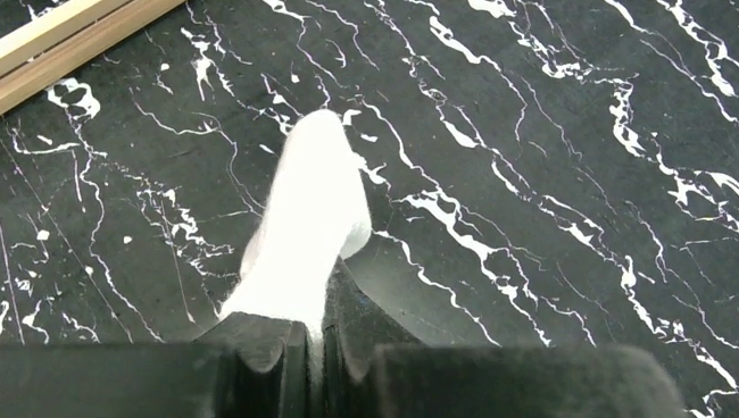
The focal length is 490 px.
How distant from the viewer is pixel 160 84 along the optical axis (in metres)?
0.321

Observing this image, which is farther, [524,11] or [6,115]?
[524,11]

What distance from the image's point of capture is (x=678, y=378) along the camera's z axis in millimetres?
310

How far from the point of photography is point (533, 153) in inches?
13.87

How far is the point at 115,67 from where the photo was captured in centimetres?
32.0

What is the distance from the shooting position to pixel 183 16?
0.345 m

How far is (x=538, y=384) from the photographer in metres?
0.033

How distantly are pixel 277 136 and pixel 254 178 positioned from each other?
3.4 cm

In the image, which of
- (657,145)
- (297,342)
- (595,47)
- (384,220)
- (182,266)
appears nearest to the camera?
(297,342)

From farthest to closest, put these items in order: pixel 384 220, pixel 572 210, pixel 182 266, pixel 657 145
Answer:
pixel 657 145 → pixel 572 210 → pixel 384 220 → pixel 182 266

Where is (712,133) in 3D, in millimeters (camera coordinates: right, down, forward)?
(255, -57, 387)

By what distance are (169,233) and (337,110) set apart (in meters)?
0.138

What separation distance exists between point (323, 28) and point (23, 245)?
0.248 m

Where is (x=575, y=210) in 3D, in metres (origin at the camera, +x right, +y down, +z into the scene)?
(0.137, 0.001, 0.341)

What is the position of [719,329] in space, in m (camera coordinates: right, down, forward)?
(0.218, 0.076, 0.327)

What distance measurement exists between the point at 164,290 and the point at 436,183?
7.17 inches

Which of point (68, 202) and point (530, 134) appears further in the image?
point (530, 134)

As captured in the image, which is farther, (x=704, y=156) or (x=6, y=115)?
(x=704, y=156)

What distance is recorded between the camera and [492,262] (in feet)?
1.037

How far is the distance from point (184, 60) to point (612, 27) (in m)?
0.338

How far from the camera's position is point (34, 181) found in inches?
11.10

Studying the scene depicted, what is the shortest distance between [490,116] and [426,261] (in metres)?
0.121

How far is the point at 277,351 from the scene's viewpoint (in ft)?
0.228
